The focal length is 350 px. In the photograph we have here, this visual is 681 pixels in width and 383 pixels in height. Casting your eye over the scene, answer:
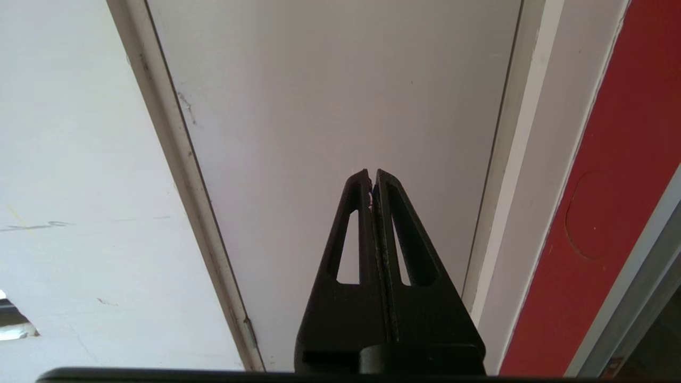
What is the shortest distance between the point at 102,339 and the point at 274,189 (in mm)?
563

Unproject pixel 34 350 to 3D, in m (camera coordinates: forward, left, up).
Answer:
(0.797, 0.698, -0.353)

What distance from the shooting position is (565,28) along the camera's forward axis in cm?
46.5

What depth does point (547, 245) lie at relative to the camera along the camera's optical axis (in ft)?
2.137

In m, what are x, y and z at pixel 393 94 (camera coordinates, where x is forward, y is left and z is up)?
(0.541, -0.084, 0.158)

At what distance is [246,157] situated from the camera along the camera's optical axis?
1.924 feet

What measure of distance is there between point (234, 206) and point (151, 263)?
204 mm

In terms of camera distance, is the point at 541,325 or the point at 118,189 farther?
the point at 541,325

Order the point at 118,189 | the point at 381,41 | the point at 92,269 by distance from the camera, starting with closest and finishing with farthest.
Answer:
1. the point at 381,41
2. the point at 118,189
3. the point at 92,269

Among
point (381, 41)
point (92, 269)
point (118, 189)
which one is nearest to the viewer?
point (381, 41)

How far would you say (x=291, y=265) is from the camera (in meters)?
0.723

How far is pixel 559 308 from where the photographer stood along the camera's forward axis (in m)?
0.628

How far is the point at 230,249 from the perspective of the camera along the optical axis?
27.31 inches

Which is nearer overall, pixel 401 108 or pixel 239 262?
pixel 401 108

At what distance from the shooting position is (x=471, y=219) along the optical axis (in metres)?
0.684

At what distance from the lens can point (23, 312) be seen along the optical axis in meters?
0.731

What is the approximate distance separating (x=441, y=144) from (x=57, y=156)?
0.616m

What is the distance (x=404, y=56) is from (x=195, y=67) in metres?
0.305

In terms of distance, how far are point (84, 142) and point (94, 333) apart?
48.7cm

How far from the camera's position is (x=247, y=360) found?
34.28 inches

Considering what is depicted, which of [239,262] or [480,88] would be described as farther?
[239,262]

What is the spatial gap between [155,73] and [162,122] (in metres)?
0.072

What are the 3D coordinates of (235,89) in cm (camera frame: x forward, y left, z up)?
(52.5, 15.7, 16.1)
